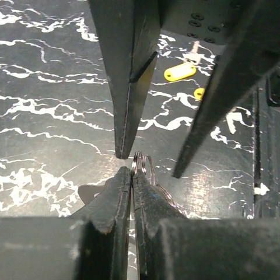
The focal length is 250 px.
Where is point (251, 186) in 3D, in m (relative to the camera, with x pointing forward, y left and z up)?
(0.302, -0.133, -0.056)

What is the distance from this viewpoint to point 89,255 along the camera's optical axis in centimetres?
4.0

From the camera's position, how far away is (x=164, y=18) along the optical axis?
134 millimetres

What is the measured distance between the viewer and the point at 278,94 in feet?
1.190

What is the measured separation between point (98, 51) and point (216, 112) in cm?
32.7

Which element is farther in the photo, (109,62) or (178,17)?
(178,17)

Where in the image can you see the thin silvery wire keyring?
(143, 162)

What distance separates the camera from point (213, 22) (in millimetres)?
123

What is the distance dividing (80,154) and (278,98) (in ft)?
0.933

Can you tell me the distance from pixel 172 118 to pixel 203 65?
0.111 metres

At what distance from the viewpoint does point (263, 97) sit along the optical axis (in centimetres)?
36.8

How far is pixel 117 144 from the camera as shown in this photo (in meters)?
0.138

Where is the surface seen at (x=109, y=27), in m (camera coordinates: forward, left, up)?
(0.094, 0.012, 0.042)

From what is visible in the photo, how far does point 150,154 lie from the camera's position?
31.6 cm

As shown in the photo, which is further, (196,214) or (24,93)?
(24,93)

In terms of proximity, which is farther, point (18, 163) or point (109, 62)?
point (18, 163)

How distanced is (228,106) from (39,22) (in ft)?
1.370

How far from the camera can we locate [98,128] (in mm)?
330
